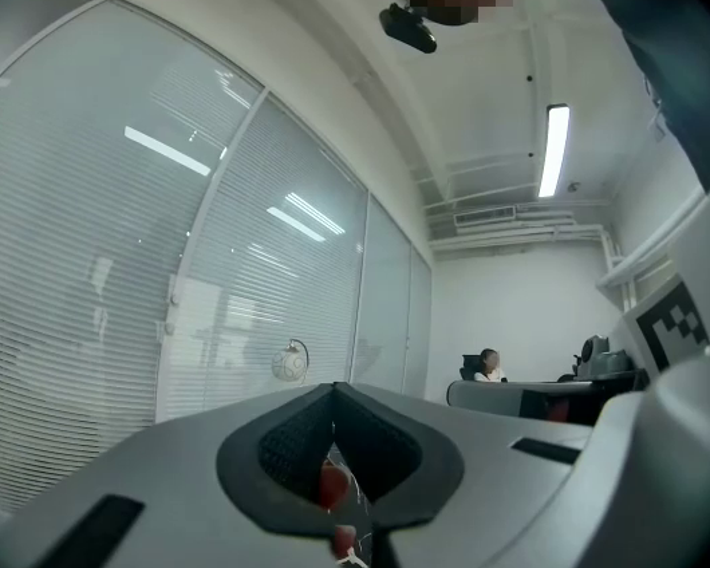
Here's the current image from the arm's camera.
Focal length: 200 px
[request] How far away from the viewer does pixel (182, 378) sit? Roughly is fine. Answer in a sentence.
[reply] The depth is 0.5 m.
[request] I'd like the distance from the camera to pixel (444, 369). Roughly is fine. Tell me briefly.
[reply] Estimated at 2.8 m.
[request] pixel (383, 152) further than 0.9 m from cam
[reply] Yep.
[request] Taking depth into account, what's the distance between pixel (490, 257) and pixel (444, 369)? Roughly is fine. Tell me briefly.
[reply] About 1.9 m apart.
